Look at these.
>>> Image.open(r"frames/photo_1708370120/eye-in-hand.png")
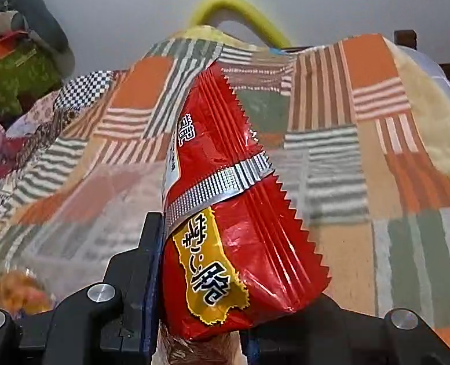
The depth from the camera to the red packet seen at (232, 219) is 3.0 inches.
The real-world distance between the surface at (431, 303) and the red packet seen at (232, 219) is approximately 9.7 inches.
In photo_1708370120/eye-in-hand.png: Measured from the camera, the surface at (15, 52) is 57.1 inches away.
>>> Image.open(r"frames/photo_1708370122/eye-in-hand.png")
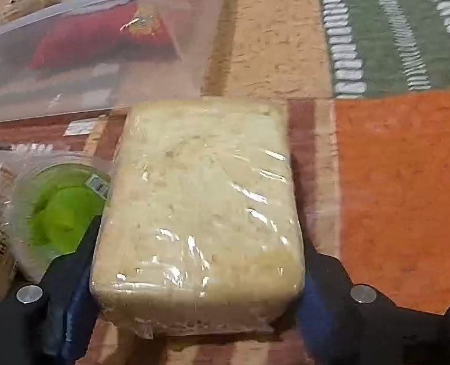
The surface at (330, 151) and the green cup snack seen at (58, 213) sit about 4.2 inches from each other.
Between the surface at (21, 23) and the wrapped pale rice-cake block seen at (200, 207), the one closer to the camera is the wrapped pale rice-cake block seen at (200, 207).
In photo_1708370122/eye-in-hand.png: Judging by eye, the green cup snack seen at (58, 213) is 4.6 inches from the camera.
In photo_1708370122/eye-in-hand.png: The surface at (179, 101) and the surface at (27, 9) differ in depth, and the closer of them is the surface at (179, 101).
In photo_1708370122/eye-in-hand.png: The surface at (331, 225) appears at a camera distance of 4.8 inches.
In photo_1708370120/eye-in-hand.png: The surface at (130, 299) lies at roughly 3.1 inches from the camera.
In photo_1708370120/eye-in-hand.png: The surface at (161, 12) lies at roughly 60.4 inches from the camera.
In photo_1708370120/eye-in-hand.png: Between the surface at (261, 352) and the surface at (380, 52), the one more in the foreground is the surface at (261, 352).
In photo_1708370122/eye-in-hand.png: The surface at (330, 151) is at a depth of 5.5 inches.
